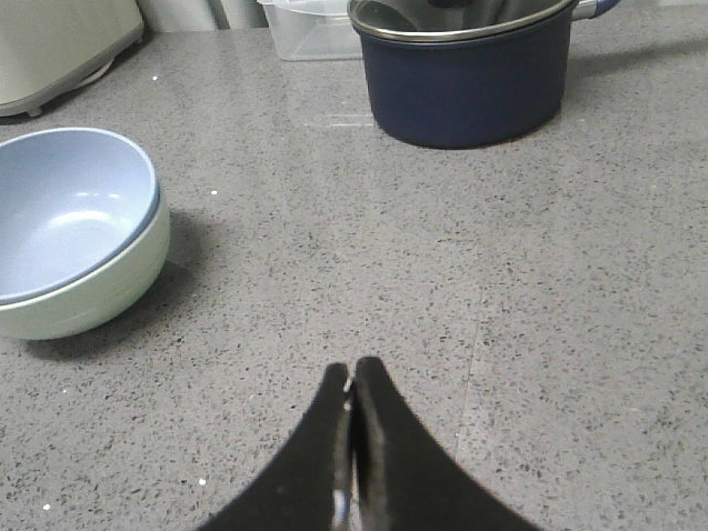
the spot at pixel (193, 162) vs the spot at pixel (195, 378) nearer	The spot at pixel (195, 378).
the spot at pixel (323, 469) depth from viewpoint	0.075 m.
farther from viewpoint the spot at pixel (150, 148) vs the spot at pixel (478, 56)	The spot at pixel (150, 148).
range the spot at pixel (193, 162) to the spot at pixel (323, 469)	0.429 m.
